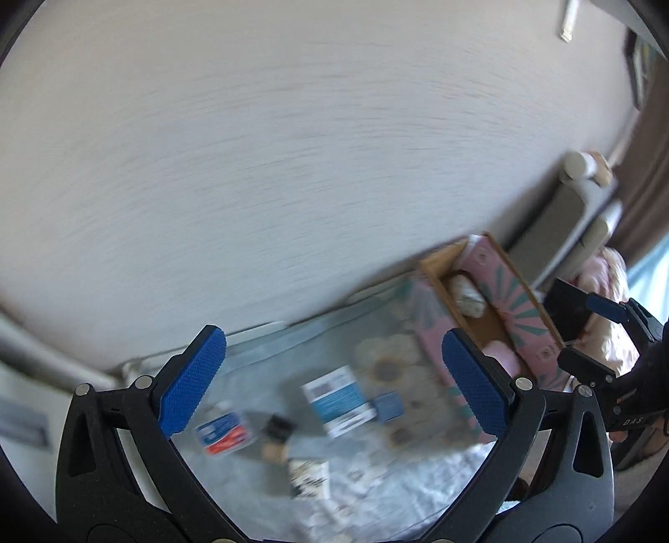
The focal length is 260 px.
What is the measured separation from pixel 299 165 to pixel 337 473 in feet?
1.07

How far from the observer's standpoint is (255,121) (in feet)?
0.41

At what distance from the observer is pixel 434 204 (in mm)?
247

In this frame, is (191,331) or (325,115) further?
(191,331)

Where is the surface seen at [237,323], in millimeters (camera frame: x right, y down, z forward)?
(-118, 69, 291)

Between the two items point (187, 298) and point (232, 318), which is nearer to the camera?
point (187, 298)

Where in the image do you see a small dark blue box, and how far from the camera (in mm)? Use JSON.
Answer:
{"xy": [388, 406], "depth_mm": 281}

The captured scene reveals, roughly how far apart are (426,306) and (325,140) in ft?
0.97

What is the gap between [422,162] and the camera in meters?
0.20

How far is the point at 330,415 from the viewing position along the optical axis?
28.1 cm

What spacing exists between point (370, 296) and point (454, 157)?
22.3cm

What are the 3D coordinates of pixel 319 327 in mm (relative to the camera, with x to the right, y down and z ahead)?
(-21, 82, 341)

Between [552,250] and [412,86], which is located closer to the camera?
[412,86]

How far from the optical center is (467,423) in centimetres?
27.0

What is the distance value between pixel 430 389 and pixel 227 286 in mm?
284

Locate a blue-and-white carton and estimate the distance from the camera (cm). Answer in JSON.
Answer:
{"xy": [340, 399], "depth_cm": 29.3}

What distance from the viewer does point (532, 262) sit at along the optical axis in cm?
46.4

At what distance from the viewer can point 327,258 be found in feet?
0.84

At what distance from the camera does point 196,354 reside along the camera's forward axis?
81 millimetres

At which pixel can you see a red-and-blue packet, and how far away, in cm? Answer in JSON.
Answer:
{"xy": [224, 435], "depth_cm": 25.1}
